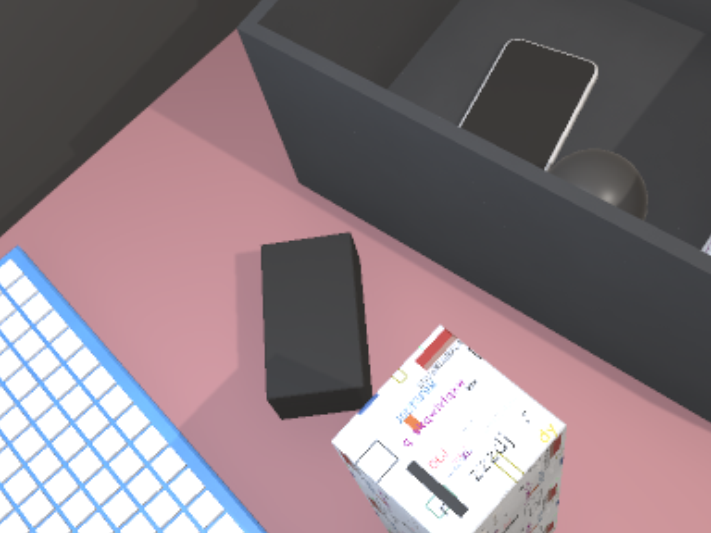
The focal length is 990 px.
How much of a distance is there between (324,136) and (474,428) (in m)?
0.256

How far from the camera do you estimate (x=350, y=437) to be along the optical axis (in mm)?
404

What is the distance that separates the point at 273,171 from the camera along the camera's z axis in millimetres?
710

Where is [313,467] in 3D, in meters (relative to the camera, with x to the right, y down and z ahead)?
(-0.026, 0.123, 0.609)

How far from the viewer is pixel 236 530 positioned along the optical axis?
0.582 m

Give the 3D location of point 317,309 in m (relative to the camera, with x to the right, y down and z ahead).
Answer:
(-0.023, 0.027, 0.609)

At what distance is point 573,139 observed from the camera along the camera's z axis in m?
0.678

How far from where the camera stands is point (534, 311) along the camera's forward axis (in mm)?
617

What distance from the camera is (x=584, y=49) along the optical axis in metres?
0.710

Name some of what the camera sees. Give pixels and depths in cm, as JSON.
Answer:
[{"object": "box", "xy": [315, 326], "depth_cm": 60.4}, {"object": "keyboard", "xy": [100, 498], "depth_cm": 60.3}]

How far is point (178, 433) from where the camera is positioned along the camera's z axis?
0.618 metres

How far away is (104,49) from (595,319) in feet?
1.966

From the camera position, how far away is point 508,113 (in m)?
0.686
